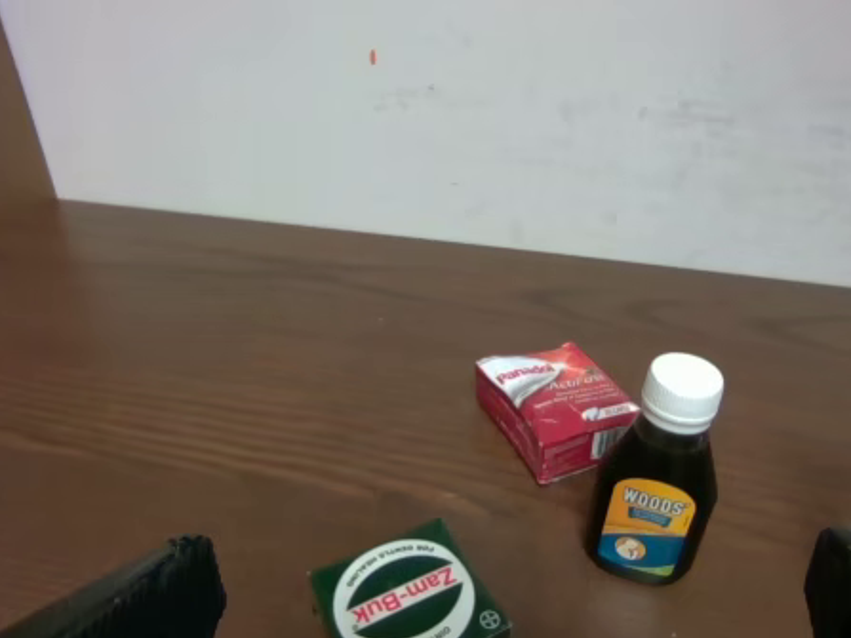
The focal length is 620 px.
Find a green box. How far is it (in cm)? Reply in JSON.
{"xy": [400, 597], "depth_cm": 24.7}
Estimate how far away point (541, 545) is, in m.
0.31
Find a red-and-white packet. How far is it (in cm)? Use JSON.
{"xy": [560, 410], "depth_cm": 34.4}
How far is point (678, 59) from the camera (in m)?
0.51
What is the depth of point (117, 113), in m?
0.60
